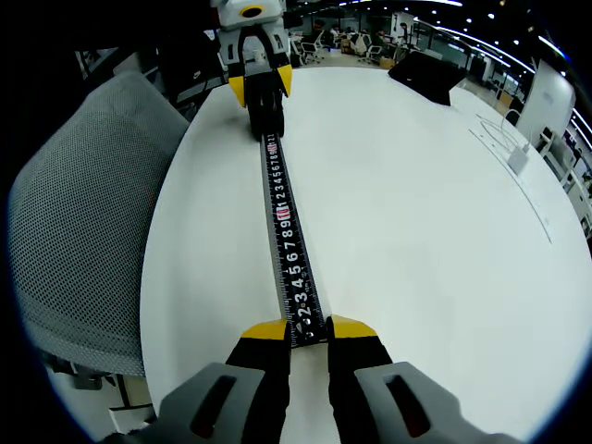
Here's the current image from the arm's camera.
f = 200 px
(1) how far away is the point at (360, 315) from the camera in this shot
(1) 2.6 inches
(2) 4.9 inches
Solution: 2
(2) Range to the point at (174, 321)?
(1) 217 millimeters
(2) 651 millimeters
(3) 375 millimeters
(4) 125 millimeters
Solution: 4
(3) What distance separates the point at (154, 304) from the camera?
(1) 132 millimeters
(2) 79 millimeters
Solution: 1
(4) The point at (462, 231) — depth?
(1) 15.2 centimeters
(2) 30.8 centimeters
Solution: 1
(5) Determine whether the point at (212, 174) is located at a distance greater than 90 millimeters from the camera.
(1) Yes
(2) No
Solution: 1
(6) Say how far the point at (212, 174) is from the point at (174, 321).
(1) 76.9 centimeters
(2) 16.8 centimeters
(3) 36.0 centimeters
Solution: 2
